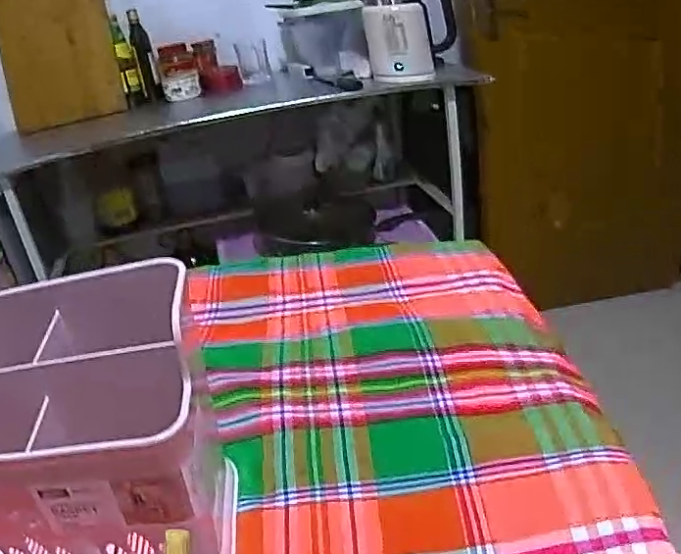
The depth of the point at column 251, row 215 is 1.6 m.
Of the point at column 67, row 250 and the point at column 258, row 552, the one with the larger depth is the point at column 67, row 250.
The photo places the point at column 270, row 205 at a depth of 1.6 m.
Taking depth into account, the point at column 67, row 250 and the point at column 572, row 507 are 1.5 m apart.
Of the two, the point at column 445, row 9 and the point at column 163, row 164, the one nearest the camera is the point at column 445, row 9.
